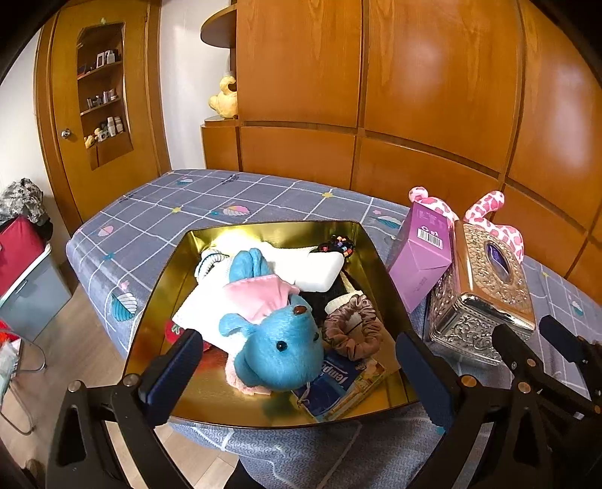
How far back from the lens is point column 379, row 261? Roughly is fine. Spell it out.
eleven inches
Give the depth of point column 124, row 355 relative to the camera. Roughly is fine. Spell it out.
ten inches
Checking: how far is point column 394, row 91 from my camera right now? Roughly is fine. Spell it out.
fifteen inches
